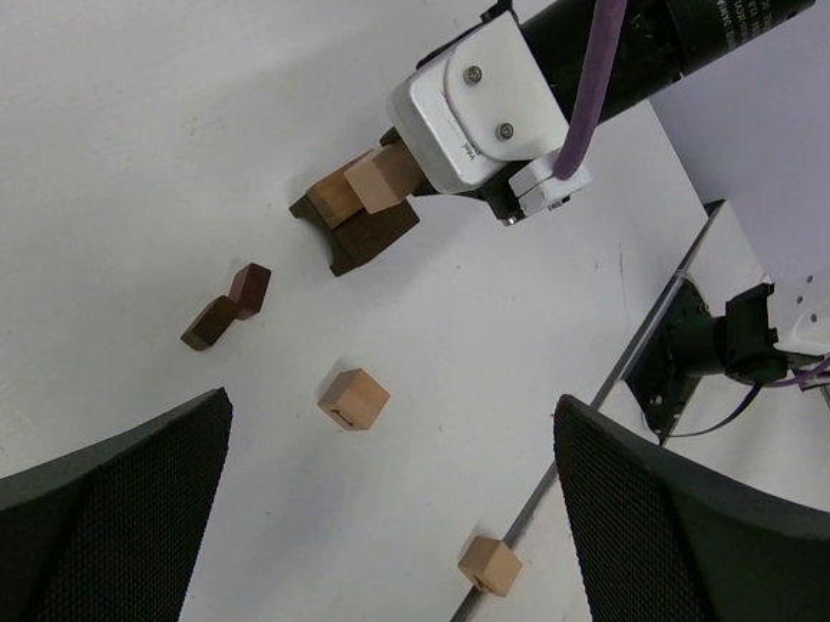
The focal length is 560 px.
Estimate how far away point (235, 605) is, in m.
0.333
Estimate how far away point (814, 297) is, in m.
0.486
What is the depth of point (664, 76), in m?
0.232
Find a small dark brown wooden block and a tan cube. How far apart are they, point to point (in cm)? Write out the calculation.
Small dark brown wooden block: pixel (251, 281), depth ≈ 34.1 cm
Tan cube: pixel (353, 400), depth ≈ 36.8 cm
Offset across the image ≈ 9.6 cm
Depth offset = 36.8 - 34.1 = 2.7 cm
Straight-line distance = sqrt(offset across the image^2 + depth offset^2) = sqrt(9.6^2 + 2.7^2) = 10.0 cm
